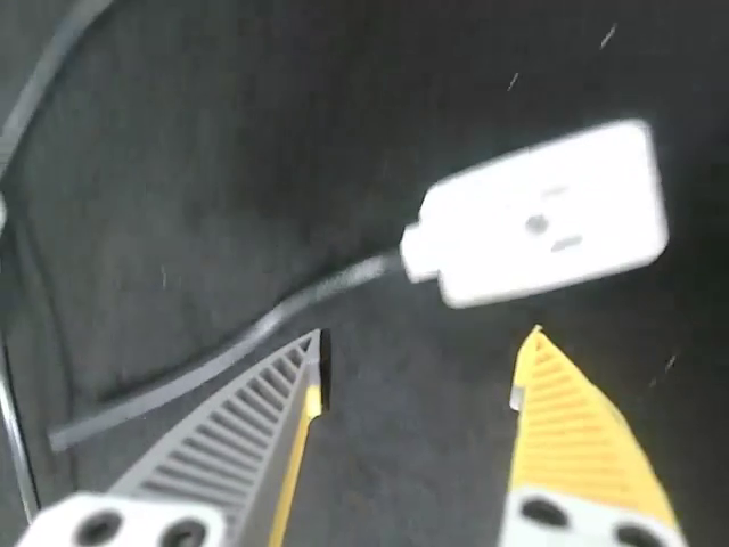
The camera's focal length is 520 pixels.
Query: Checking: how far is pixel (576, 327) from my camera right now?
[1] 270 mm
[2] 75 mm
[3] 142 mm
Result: 3
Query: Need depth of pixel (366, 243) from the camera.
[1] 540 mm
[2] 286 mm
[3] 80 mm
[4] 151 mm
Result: 4
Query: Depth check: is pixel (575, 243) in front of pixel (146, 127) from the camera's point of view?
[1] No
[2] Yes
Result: 2
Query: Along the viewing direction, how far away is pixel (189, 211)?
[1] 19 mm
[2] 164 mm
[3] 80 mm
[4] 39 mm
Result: 2
